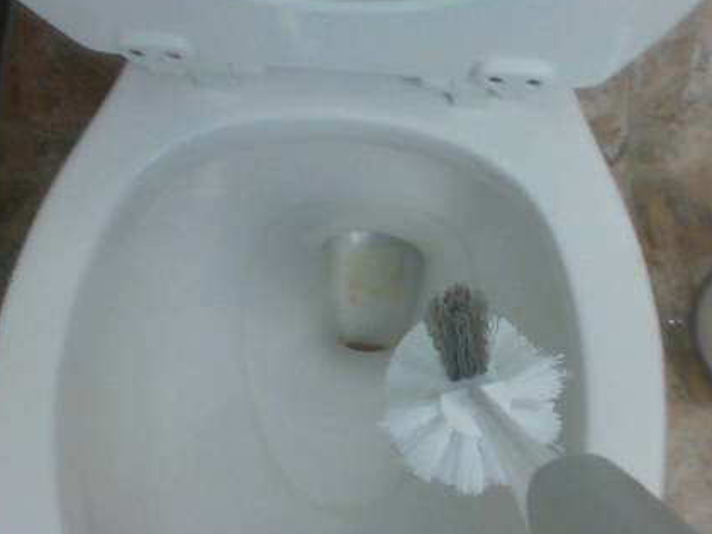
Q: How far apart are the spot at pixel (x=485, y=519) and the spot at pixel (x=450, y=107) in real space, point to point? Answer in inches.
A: As the crow flies, the spot at pixel (x=485, y=519) to the spot at pixel (x=450, y=107) is 10.1 inches.
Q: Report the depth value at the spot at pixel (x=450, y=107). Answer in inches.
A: The distance from the camera to the spot at pixel (x=450, y=107) is 22.2 inches.
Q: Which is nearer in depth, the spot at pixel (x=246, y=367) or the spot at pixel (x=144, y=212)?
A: Of the spot at pixel (x=246, y=367) and the spot at pixel (x=144, y=212), nearest the camera position is the spot at pixel (x=144, y=212).
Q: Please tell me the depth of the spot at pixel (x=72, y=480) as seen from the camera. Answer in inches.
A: The spot at pixel (x=72, y=480) sits 22.4 inches from the camera.
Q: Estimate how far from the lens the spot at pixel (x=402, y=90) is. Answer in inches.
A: The distance between the lens and the spot at pixel (x=402, y=90) is 22.3 inches.
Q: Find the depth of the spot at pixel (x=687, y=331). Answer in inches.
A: Along the camera's viewing axis, the spot at pixel (x=687, y=331) is 35.5 inches out.
